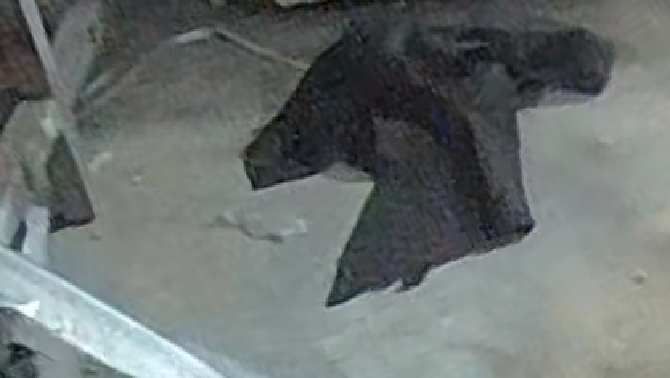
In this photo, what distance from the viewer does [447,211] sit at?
1.058 m

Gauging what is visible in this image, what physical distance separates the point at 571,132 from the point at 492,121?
81 millimetres

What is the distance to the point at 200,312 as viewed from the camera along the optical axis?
953mm

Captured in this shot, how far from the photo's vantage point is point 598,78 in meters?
1.182

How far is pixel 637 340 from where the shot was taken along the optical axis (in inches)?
34.29

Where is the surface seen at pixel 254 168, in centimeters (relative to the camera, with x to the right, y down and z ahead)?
(-7.8, -2.0, 116.4)

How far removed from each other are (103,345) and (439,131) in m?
0.428

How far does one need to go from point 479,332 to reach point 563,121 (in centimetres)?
31.6

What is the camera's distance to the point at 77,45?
1303 millimetres

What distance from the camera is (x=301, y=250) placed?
103.7 centimetres

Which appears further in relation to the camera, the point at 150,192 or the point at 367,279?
the point at 150,192

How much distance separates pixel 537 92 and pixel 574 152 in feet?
0.285

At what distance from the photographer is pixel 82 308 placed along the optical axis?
2.649 feet

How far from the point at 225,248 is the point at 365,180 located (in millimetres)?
147

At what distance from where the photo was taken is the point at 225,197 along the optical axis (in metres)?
1.136

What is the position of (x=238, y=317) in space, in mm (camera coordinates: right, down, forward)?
(-78, 104, 947)

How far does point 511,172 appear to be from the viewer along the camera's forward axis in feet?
3.604

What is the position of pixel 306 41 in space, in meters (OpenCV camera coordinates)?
(-0.030, -0.160, 1.287)

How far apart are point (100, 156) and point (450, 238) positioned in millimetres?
405
